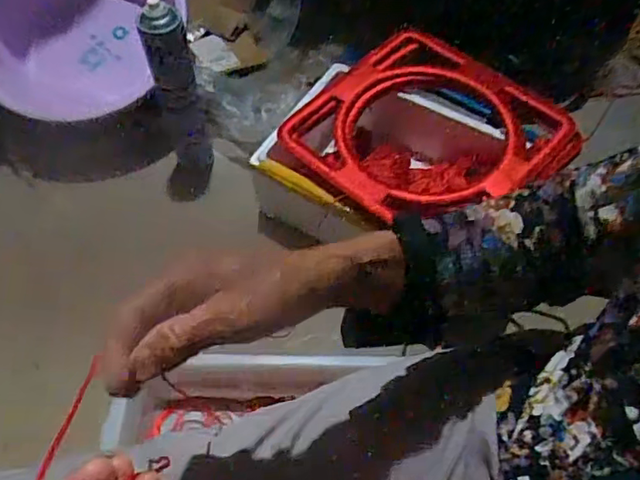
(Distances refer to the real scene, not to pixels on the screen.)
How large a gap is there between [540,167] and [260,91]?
21.12 inches

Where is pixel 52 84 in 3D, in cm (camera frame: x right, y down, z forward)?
(-50.4, -29.3, 107.6)

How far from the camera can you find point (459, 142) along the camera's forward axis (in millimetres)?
988

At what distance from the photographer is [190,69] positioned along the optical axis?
104.3 centimetres

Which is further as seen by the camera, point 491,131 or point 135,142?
point 135,142

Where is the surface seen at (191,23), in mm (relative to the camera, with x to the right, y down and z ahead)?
(-265, -445, 1177)

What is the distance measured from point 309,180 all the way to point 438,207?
0.632 feet

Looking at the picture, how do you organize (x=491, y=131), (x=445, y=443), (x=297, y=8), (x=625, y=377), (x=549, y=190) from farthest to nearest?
(x=297, y=8), (x=491, y=131), (x=445, y=443), (x=549, y=190), (x=625, y=377)

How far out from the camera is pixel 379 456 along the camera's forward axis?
458 mm

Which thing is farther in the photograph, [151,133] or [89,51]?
[89,51]

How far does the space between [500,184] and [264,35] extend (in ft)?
2.07

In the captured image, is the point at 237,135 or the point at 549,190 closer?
the point at 549,190

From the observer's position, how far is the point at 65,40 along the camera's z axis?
3.744ft

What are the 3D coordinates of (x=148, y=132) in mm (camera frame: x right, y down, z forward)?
(-312, -195, 1036)

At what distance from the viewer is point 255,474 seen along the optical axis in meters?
0.47

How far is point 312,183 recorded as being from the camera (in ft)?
2.78

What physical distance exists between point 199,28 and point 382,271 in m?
0.98

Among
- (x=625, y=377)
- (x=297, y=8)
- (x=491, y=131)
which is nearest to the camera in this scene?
(x=625, y=377)

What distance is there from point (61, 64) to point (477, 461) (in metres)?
1.07

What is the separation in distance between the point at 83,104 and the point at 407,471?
37.91 inches

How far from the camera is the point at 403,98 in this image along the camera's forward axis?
0.96 m

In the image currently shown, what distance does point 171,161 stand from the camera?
3.508ft

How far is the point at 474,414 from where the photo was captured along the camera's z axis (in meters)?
0.45
